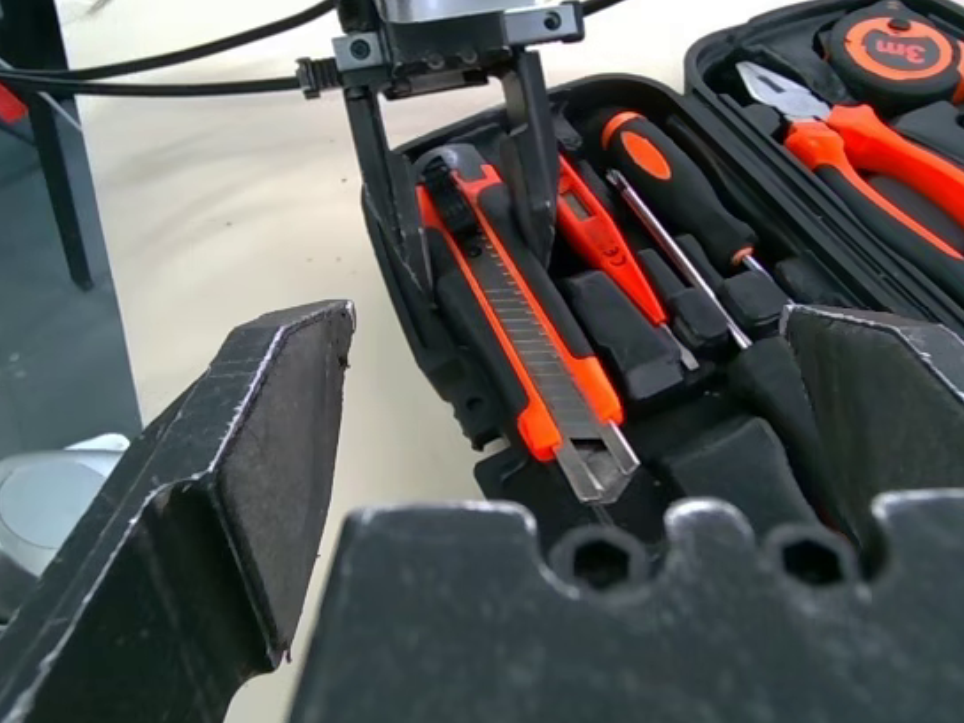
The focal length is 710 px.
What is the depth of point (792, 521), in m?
0.188
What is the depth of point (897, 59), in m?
0.308
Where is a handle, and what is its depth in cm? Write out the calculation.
Position in the image: (660, 169)
Endpoints: (654, 209), (699, 169)
Span in the image = √((699 - 654)² + (209 - 169)²) = 60 px
Physical span ≈ 2.3 cm
Depth = focal length × physical span / span in the image = 710 × 2.3 / 60 = 27.2 cm
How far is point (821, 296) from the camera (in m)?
0.238
